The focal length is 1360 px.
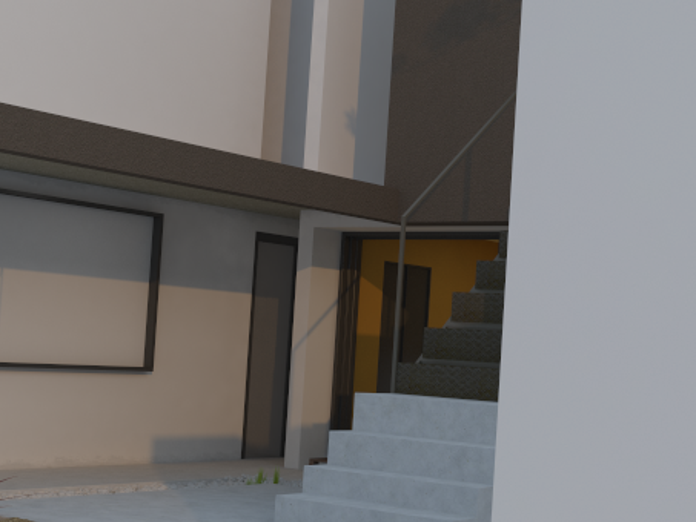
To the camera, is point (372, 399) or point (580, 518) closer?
point (580, 518)

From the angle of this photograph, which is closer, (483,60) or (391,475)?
(391,475)

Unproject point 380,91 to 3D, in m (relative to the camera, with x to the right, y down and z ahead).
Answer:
(0.30, -1.51, 12.21)

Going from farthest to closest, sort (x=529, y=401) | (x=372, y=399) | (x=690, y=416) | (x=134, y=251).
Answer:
(x=134, y=251) → (x=372, y=399) → (x=529, y=401) → (x=690, y=416)

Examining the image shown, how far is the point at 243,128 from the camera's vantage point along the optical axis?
12075 millimetres

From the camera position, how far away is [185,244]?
11.6m

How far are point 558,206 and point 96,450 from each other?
888 cm

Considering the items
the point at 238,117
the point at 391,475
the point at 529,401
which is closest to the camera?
the point at 529,401

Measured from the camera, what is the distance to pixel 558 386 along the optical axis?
7.90 feet

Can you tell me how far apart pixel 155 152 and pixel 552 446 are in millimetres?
6574

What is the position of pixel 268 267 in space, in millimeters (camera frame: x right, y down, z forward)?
(-710, 66, 12394)

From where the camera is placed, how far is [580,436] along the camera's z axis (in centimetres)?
237

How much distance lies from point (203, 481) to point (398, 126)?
309 cm

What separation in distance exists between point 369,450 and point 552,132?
506 cm

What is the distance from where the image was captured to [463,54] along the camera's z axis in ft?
33.8

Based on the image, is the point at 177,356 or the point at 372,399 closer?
the point at 372,399

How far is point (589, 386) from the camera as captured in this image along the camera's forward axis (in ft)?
7.77

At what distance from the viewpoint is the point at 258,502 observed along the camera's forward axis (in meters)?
8.39

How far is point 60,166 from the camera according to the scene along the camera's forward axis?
9.76m

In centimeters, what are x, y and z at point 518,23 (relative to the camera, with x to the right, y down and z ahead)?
(126, -175, 1000)

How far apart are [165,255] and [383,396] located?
4.24 metres

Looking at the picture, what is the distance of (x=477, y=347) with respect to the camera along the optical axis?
7913 millimetres

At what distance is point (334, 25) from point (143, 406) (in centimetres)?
358
